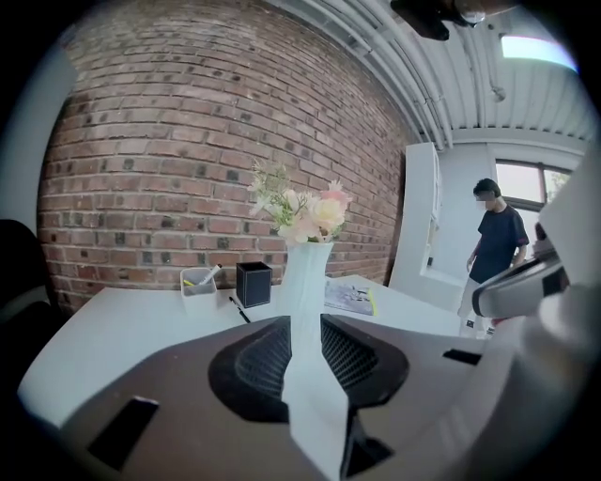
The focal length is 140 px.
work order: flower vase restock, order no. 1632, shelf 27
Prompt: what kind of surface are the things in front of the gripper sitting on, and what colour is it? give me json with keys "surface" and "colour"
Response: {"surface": "table", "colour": "white"}

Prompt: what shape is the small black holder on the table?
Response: it's boxy, roughly like a cube.

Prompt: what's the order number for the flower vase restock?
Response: order no. 1632

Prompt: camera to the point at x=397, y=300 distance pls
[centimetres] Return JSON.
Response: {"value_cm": 52.9}

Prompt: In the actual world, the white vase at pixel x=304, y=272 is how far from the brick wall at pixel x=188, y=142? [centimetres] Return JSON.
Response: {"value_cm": 53.2}

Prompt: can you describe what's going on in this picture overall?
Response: a gripper is reaching toward a pale vase of flowers on a white table, with a couple of small holders and some writing tools nearby. there's a brick wall behind the table, and a person in a dark t-shirt is standing off to the right near a window.

